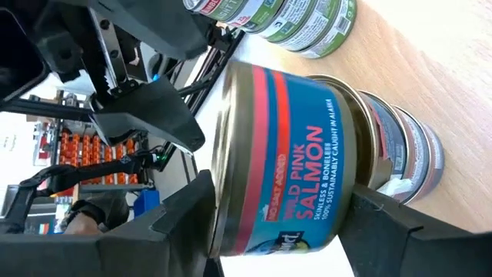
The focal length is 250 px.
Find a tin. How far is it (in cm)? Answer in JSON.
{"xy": [284, 158], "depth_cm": 8.3}
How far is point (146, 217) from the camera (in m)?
0.07
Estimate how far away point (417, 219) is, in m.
0.07
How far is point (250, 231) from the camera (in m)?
0.09
